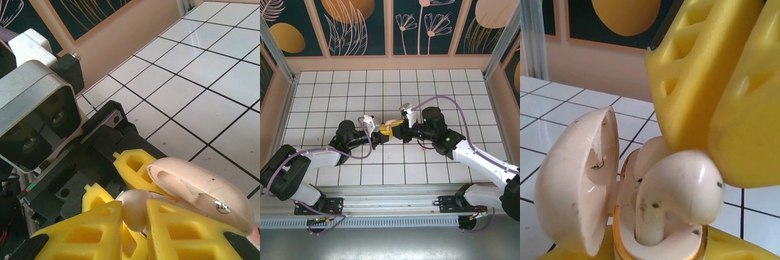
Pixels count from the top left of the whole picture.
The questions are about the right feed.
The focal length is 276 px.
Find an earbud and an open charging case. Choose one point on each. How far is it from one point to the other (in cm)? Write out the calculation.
Earbud: at (678, 182), depth ≈ 5.4 cm
Open charging case: at (578, 182), depth ≈ 6.3 cm
Offset across the image ≈ 2.2 cm
Depth offset = 6.3 − 5.4 = 0.9 cm
Distance = √(offset across the image² + depth offset²) = √(2.2² + 0.9²) = 2.4 cm
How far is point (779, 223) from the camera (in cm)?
36.0
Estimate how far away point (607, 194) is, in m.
0.08
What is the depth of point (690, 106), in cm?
6.4
